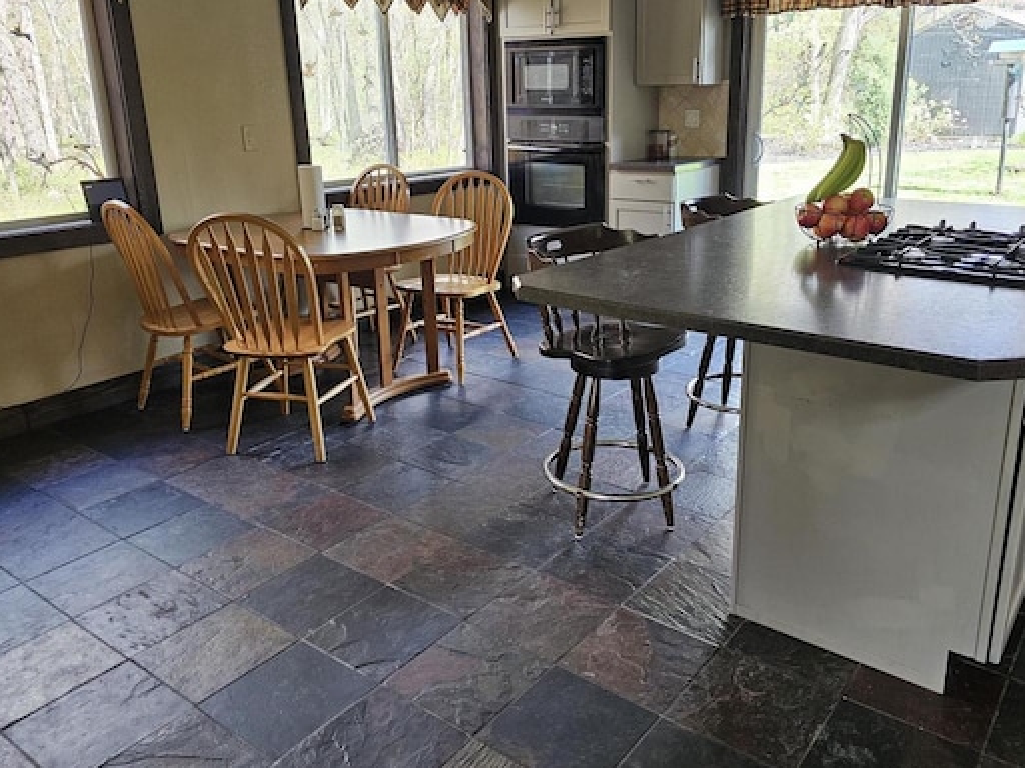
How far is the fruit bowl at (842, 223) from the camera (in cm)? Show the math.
Endpoints: (796, 223), (889, 223)
Real size ≈ 25.1 cm
Size in the image = 889 - 796 = 93 px
Focal length ≈ 850 px
Depth = focal length × real size / size in the image = 850 × 25.1 / 93 = 229.4 cm
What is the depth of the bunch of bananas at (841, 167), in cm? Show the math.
Endpoints: (853, 136), (816, 203)
Real size ≈ 22.0 cm
Size in the image = √((853 - 816)² + (203 - 136)²) = 77 px
Depth = focal length × real size / size in the image = 850 × 22.0 / 77 = 242.9 cm
